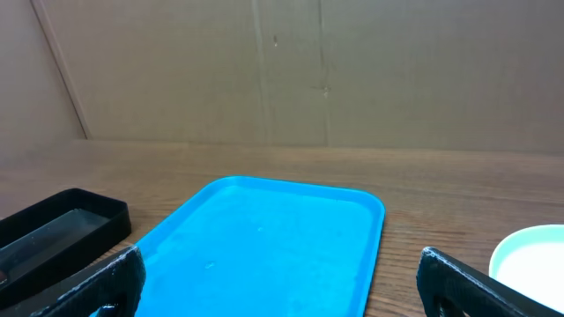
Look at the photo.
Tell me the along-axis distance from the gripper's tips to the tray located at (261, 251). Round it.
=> 0.21 m
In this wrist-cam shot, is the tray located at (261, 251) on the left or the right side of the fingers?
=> left
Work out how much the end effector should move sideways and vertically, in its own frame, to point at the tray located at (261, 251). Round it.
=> left: 0.02 m / down: 0.19 m
